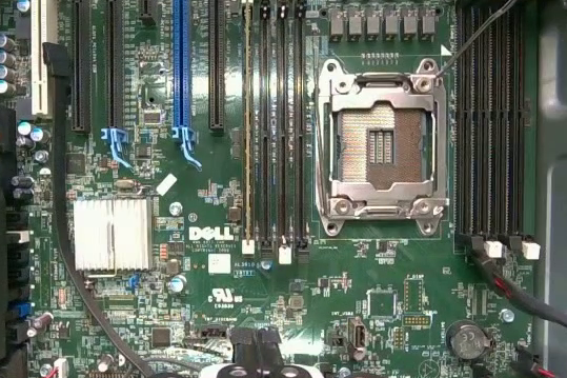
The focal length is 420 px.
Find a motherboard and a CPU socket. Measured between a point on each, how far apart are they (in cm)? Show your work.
Motherboard: pixel (283, 167), depth ≈ 24.6 cm
CPU socket: pixel (381, 139), depth ≈ 24.2 cm
Offset across the image ≈ 5.9 cm
Depth offset = 24.6 - 24.2 = 0.4 cm
Distance = √(offset across the image² + depth offset²) = √(5.9² + 0.4²) = 5.9 cm
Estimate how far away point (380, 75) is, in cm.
23.7
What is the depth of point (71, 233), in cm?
25.2
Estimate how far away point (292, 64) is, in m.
0.24
